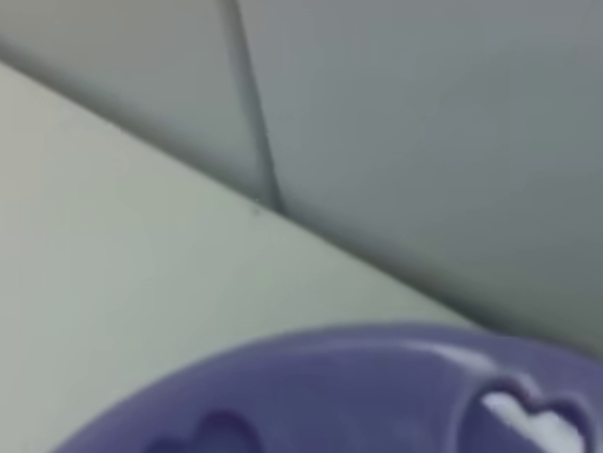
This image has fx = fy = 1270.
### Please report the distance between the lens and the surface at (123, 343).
224 mm.

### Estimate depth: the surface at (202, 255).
240 mm.

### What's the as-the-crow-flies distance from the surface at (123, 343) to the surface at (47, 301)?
18 mm.

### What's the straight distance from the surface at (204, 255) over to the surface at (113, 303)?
20 mm.

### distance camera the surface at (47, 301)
231 mm.

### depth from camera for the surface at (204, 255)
240 mm.

